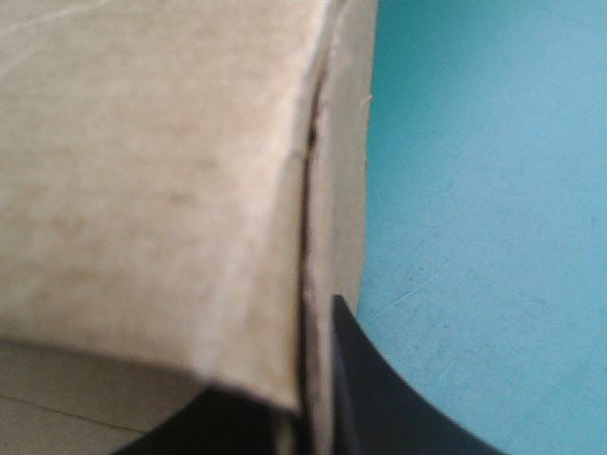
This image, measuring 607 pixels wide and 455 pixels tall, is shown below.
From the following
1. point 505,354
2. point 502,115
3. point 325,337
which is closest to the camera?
point 325,337

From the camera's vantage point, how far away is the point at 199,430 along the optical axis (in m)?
0.06

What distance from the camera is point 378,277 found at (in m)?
0.28

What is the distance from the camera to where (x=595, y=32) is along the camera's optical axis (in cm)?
36.6

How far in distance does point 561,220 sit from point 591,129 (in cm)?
7.8

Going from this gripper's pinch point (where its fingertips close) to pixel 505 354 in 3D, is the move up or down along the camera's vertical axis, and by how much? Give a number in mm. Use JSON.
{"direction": "down", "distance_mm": 48}

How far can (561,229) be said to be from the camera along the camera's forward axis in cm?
28.9

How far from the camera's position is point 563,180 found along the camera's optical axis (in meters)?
0.30

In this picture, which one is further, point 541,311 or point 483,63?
point 483,63

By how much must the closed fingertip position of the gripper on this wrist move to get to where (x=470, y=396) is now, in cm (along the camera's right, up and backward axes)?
(8.7, -6.8, -12.4)

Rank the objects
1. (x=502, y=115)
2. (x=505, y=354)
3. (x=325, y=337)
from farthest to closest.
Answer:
(x=502, y=115) → (x=505, y=354) → (x=325, y=337)

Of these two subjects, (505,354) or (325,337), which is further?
(505,354)

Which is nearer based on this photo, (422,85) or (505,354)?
(505,354)

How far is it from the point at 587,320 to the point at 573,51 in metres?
0.21

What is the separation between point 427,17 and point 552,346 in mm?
263

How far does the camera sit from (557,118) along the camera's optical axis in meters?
0.33

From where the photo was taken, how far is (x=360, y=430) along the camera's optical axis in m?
0.07

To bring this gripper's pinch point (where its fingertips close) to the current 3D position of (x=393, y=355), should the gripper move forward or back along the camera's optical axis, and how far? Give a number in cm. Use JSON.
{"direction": "forward", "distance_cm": 13.6}

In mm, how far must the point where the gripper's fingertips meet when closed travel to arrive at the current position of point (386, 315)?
157

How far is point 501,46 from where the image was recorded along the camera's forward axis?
0.36 m

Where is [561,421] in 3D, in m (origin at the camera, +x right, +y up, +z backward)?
(0.131, -0.109, -0.239)

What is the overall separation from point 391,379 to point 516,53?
347 millimetres

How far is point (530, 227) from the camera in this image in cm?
29.1

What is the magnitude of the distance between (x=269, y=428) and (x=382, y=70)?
12.95 inches

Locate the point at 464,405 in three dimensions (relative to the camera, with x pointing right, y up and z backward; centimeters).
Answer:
(8.4, -10.4, -24.5)

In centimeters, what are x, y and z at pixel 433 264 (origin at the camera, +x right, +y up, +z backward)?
(7.9, -3.6, -28.2)

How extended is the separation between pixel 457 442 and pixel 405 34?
0.36 metres
